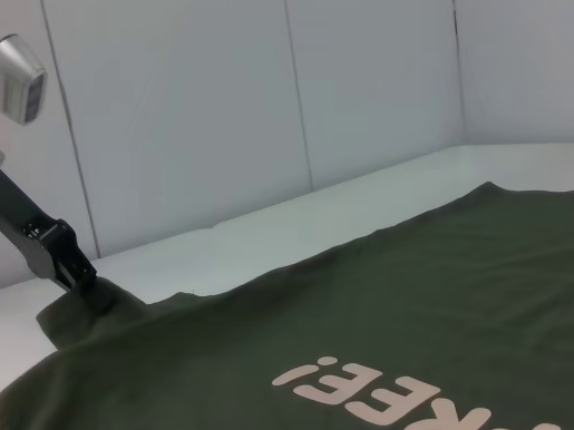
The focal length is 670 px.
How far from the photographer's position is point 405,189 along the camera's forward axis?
100.5cm

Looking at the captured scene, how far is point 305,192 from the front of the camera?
1.128 m

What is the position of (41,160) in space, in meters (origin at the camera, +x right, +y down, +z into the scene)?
(-0.314, -0.069, 0.860)

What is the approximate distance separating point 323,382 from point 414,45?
36.66 inches

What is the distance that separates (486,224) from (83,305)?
43.7 centimetres

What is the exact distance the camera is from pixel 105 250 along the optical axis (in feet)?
3.002

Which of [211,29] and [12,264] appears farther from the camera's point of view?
[211,29]

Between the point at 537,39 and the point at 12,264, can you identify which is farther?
the point at 537,39

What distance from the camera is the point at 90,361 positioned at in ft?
1.655

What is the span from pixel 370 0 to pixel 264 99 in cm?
28.5

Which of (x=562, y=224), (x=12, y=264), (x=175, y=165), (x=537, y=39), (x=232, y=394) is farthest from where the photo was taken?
(x=537, y=39)

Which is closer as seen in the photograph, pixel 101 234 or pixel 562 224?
pixel 562 224

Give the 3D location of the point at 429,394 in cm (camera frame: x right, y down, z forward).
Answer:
(8.4, 10.6, 40.5)

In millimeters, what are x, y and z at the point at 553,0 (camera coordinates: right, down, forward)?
(438, -354, 1133)

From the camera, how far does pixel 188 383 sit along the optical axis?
0.465 m

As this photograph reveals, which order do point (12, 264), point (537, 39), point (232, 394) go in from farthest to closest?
point (537, 39) > point (12, 264) > point (232, 394)

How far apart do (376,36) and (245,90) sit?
293 mm

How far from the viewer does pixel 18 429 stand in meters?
0.421

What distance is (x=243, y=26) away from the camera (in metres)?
1.033

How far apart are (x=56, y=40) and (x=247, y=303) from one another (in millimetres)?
477

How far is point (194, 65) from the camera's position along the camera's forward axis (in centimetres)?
98.6

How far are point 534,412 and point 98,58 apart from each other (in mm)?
726

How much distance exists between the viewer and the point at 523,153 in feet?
3.741
